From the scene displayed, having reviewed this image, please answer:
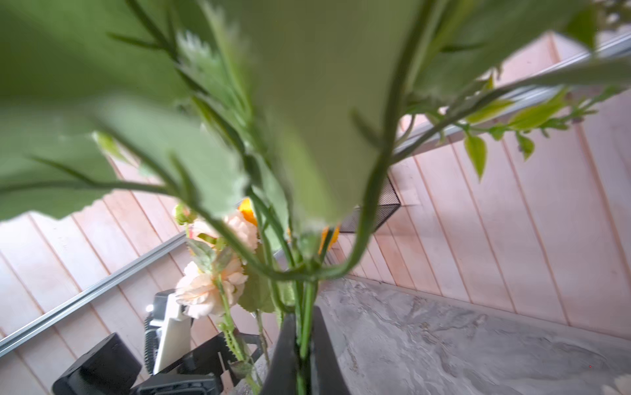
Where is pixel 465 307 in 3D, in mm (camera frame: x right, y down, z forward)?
(367, 236, 484)

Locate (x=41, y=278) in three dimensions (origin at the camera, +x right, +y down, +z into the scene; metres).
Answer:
(-0.639, 0.199, 0.543)

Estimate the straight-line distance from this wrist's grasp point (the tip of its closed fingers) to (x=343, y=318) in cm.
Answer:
63.7

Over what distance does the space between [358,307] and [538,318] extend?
0.378m

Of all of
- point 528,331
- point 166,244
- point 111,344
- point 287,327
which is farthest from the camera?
point 166,244

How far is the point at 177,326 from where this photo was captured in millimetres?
287

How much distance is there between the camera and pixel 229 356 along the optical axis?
318 millimetres

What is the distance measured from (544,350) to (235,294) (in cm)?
49.5

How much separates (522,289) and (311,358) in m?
0.561

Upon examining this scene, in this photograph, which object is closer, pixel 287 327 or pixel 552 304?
pixel 287 327

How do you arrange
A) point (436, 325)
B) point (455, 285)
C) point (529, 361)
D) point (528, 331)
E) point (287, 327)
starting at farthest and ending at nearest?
point (455, 285) → point (436, 325) → point (528, 331) → point (529, 361) → point (287, 327)

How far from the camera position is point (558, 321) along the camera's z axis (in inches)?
15.40

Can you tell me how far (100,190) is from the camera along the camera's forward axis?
0.083 meters

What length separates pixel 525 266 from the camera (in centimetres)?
39.6

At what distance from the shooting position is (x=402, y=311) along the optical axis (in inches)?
21.99

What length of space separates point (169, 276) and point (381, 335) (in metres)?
0.610

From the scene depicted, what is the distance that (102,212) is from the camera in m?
0.617

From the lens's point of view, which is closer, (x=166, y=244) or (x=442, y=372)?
(x=442, y=372)

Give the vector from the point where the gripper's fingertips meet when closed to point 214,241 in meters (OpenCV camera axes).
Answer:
(-0.094, -0.001, 0.150)

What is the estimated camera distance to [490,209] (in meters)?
0.401

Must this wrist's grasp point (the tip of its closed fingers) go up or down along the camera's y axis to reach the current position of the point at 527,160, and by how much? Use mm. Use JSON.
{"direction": "up", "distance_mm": 97}

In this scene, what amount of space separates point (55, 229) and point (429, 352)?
0.927 metres

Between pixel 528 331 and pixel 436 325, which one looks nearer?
pixel 528 331

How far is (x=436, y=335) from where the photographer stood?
1.510 feet

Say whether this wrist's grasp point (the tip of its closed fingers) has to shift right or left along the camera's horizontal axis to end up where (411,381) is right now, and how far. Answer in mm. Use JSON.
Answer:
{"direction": "right", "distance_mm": 211}

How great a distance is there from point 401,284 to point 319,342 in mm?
694

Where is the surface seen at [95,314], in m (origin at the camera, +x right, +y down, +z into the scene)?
(-0.537, 0.299, 0.576)
